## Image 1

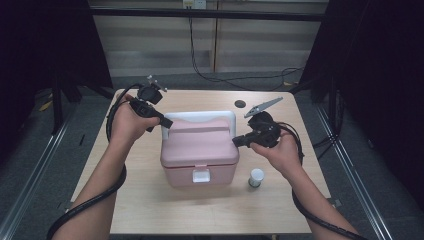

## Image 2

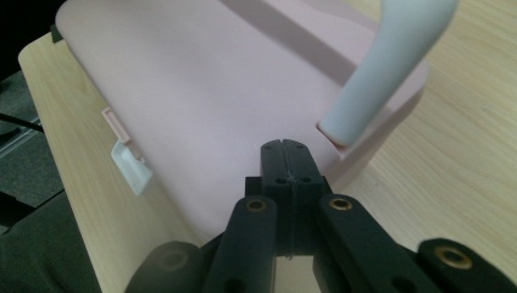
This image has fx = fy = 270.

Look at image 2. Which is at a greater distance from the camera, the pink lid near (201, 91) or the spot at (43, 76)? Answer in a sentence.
Comparing the pink lid near (201, 91) with the spot at (43, 76), the object at greater depth is the spot at (43, 76).
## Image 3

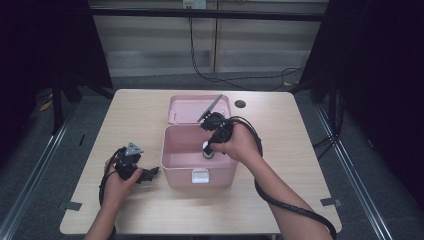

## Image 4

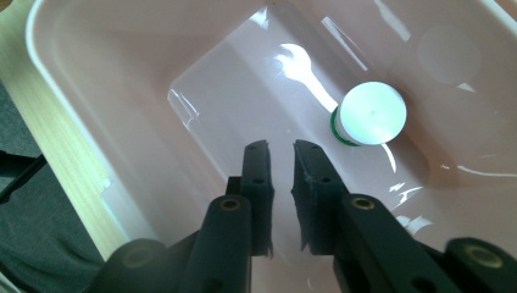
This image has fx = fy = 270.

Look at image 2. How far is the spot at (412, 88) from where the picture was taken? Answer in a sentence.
Seen from the camera, the spot at (412, 88) lies at a depth of 13.1 cm.
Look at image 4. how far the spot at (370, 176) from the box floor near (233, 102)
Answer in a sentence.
From the spot at (370, 176) to the box floor near (233, 102) it is 13.2 cm.
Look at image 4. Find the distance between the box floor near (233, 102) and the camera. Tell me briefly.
The box floor near (233, 102) sits 23.6 cm from the camera.
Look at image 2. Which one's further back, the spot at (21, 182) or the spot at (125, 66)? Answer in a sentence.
In terms of distance to the camera, between the spot at (21, 182) and the spot at (125, 66) the larger belongs to the spot at (21, 182).
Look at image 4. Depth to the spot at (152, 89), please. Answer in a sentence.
The distance from the camera to the spot at (152, 89) is 22.4 cm.
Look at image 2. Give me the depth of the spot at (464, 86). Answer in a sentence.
The distance between the lens and the spot at (464, 86) is 29.0 cm.
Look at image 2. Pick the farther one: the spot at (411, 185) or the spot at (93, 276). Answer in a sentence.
Of the pair the spot at (411, 185) and the spot at (93, 276), the one farther out is the spot at (93, 276).
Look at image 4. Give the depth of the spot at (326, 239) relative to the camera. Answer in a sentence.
The spot at (326, 239) lies at roughly 8.0 cm from the camera.
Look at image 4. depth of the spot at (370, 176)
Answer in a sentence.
Measured from the camera, the spot at (370, 176) is 21.8 cm away.
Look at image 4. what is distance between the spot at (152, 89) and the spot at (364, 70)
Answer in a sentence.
Taking depth into account, the spot at (152, 89) and the spot at (364, 70) are 17.8 cm apart.
